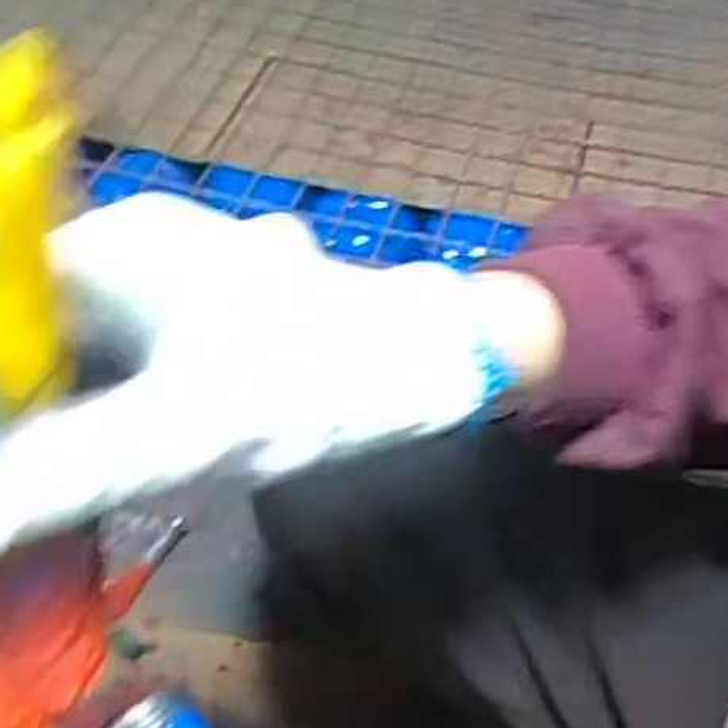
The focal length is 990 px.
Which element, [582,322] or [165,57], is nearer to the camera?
[582,322]

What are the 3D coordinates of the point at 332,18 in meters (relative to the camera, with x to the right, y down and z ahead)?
(-0.028, -0.311, 0.877)

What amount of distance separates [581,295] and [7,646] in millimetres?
191

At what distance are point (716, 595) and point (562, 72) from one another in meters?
0.516

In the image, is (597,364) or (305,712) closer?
(597,364)

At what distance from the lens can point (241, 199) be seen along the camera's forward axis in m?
0.711

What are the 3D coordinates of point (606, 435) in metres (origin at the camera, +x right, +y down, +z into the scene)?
(0.080, 0.023, 0.323)

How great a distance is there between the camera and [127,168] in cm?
71.7

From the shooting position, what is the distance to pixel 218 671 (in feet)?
2.540

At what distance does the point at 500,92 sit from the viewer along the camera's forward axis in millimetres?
817

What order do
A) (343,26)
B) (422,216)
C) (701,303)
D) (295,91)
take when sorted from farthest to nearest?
(343,26) > (295,91) > (422,216) > (701,303)

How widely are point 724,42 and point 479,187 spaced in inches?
13.07

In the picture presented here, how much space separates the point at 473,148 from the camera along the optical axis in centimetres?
75.9

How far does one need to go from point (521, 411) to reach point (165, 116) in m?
0.563

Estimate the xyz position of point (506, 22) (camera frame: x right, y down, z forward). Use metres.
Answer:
(0.130, -0.311, 0.879)

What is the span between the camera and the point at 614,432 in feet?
1.053

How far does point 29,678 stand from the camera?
255 millimetres

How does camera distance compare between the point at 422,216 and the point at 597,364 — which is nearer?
the point at 597,364

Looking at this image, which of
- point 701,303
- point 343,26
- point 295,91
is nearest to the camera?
point 701,303

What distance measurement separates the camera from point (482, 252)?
0.688 m

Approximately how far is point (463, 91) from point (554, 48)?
0.110 metres

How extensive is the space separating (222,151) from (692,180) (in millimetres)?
355

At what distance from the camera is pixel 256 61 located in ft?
2.724
